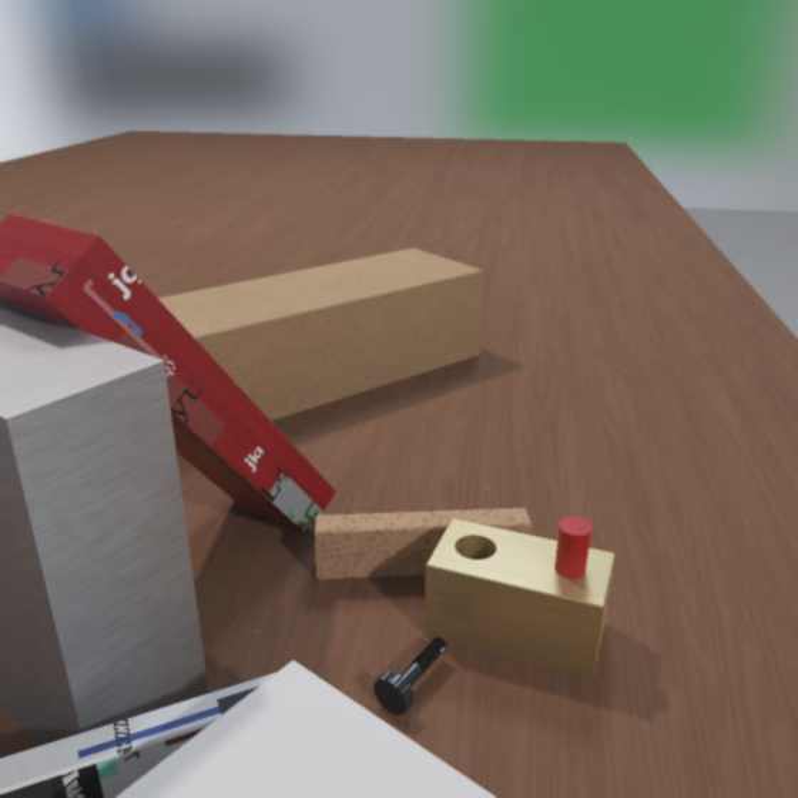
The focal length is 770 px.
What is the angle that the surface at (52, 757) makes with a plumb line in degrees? 90
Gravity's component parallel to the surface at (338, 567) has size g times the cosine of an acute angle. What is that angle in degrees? 0
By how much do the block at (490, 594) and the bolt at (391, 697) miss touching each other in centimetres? 0.9
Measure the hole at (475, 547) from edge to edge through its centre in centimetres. 1.7
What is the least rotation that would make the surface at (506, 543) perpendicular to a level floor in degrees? 90
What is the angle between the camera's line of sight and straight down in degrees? 65
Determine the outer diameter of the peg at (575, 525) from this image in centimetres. 1.2
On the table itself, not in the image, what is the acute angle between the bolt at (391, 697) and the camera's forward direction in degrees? 36
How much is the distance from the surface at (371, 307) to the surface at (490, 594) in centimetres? 24.7
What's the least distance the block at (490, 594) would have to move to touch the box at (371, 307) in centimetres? 18.1
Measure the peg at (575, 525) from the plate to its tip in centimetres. 1.9
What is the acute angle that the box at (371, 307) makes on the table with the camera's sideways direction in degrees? 38
